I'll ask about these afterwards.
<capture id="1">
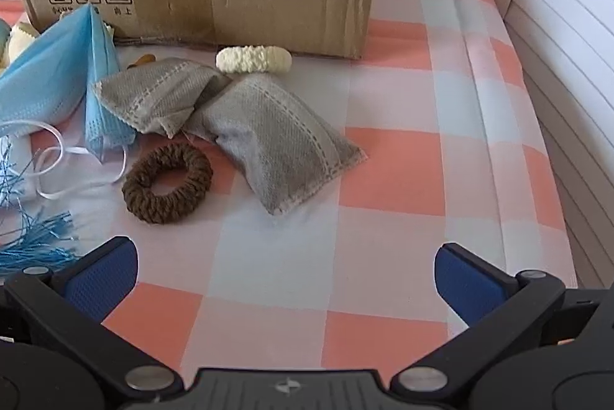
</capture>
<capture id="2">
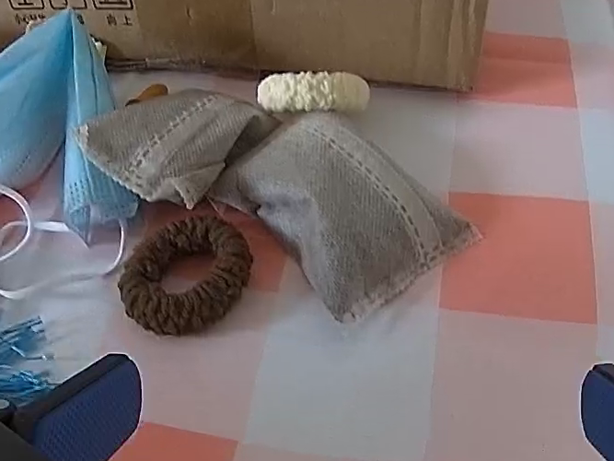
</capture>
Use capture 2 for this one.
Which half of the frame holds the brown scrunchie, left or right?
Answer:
Left.
